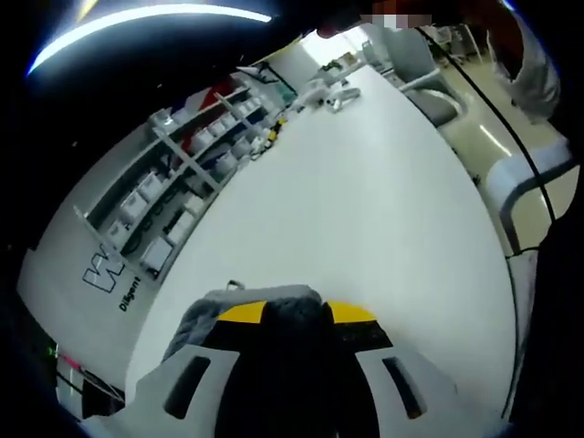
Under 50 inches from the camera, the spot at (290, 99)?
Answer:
no
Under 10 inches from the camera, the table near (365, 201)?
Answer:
yes
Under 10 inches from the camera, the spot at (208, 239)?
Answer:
no
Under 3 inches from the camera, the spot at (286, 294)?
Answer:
no
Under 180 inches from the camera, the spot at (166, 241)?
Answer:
yes
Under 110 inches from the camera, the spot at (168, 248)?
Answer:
yes
